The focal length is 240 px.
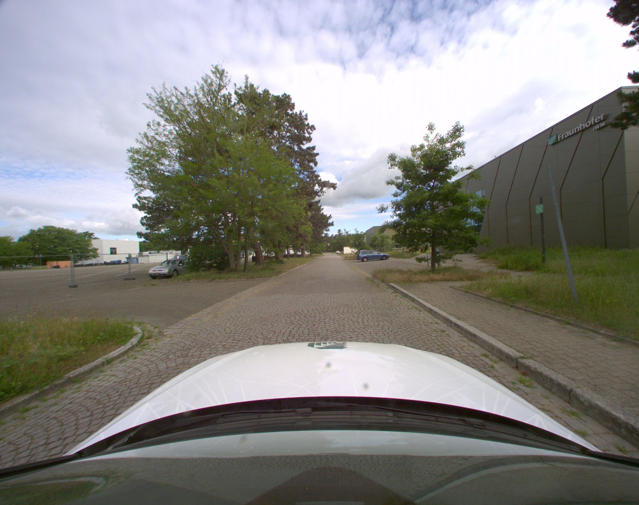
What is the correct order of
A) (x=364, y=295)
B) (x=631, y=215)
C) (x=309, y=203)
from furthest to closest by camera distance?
(x=309, y=203), (x=631, y=215), (x=364, y=295)

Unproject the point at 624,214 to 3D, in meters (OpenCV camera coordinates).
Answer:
(17.70, -2.11, 14.07)

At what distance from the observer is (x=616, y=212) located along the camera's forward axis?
14.5 metres

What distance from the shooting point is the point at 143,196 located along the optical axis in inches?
704

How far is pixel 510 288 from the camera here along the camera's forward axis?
5.96m

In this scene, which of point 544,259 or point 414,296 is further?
point 544,259

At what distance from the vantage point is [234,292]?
33.5 ft

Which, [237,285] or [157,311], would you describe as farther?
[237,285]

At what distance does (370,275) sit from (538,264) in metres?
8.28

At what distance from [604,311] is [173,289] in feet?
48.4

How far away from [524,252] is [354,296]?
559 inches

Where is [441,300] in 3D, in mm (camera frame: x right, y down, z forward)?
(3183, 1319, 6467)

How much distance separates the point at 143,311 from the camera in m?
7.27

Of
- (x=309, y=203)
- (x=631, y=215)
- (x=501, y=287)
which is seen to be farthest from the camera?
(x=309, y=203)

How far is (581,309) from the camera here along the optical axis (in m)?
4.32

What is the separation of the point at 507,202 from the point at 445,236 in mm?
17270

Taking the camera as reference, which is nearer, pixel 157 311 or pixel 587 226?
pixel 157 311

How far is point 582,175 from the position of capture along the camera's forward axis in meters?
16.3

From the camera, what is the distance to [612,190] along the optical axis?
14.7 m

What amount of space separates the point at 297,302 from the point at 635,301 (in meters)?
7.01

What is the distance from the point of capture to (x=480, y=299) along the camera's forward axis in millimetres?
6196

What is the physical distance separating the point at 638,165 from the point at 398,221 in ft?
49.3

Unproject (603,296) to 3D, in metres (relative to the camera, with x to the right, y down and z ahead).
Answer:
(4.97, 0.79, 4.24)
